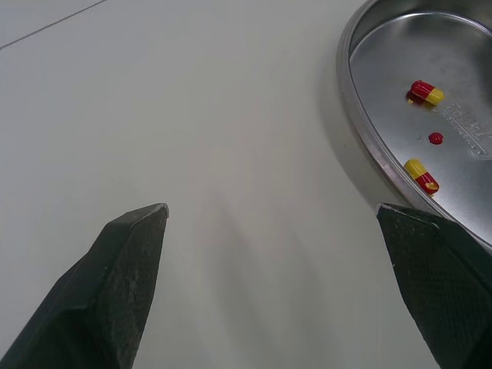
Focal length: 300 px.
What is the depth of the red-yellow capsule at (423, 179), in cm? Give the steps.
Actual size: about 1.9 cm
Opposite edges: (408, 161), (434, 192)
Size in pixels = sqrt((434 - 408)^2 + (192 - 161)^2) = 40 px
Distance from the camera = focal length * actual size / size in pixels = 300 * 1.9 / 40 = 14.2 cm
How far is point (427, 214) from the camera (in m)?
0.082
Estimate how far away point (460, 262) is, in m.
0.064
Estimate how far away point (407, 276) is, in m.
0.084
